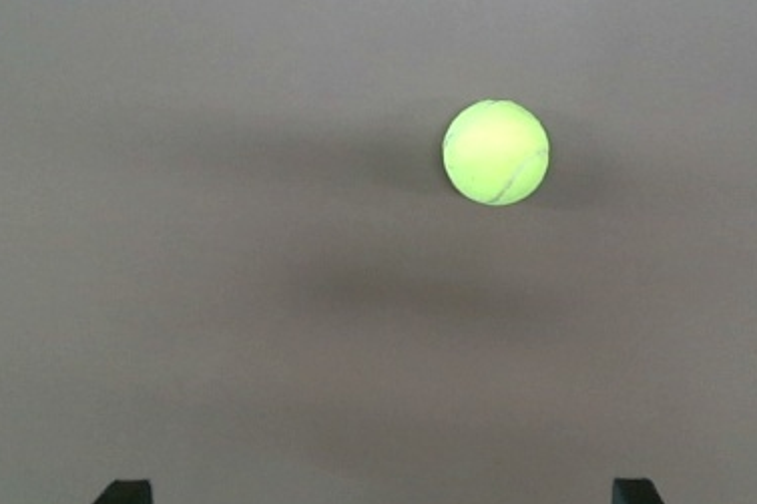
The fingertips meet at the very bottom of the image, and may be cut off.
Before grasping the tennis ball at (496, 143), should you move the gripper right? Write 1 for yes and 0 for no. 1
Looking at the wrist feed, should the fingers be moved up or down to point at the tennis ball at (496, 143)? Answer in a sentence. As shown by the wrist cam, the gripper reaches the tennis ball at (496, 143) in aim by moving up.
What distance along the pointing axis separates the jaws from the tennis ball at (496, 143) (cm)? No need to be exact. Answer in a sentence. The tennis ball at (496, 143) lies ahead of the gripper tips, along the gripper axis, by 31 centimeters.
